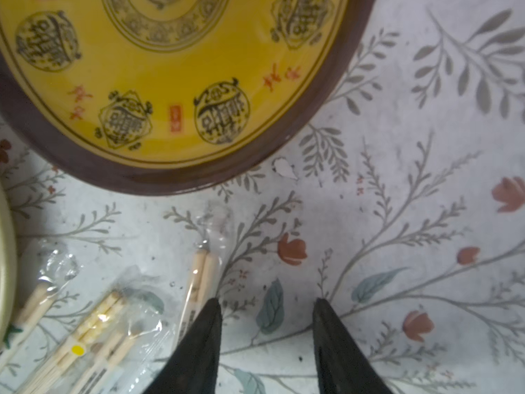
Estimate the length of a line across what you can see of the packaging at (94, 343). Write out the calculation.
Real size ≈ 3.1 cm
Opposite edges: (77, 327), (124, 369)
Size in the image = sqrt((124 - 77)^2 + (369 - 327)^2) = 63 px
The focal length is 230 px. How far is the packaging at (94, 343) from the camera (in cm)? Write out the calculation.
Depth = focal length * real size / size in the image = 230 * 3.1 / 63 = 11.3 cm
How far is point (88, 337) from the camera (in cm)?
11.5
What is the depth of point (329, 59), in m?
0.075
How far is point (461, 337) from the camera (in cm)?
9.2
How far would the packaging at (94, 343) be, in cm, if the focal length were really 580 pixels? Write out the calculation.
Depth = focal length * real size / size in the image = 580 * 3.1 / 63 = 28.5 cm
